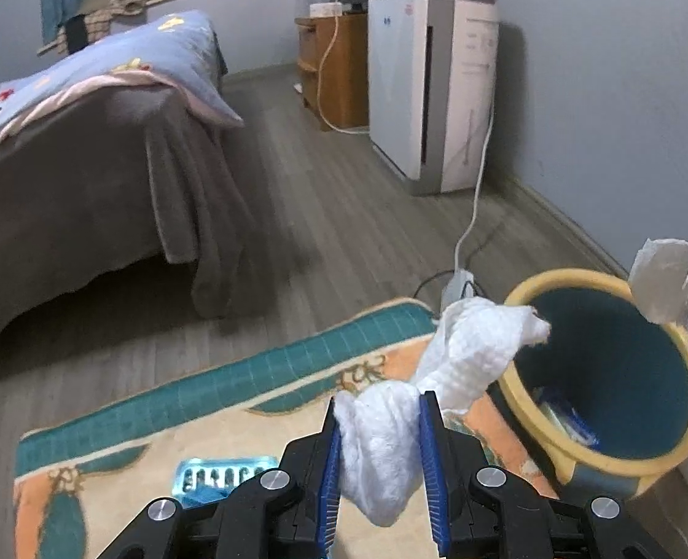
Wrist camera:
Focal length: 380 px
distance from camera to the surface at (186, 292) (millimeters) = 820
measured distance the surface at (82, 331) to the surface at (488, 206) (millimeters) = 1123
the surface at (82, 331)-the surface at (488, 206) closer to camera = surface at (82, 331)
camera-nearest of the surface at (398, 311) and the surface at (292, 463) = surface at (292, 463)
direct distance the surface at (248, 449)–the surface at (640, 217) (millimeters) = 802
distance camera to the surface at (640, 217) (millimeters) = 595
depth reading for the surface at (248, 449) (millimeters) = 297
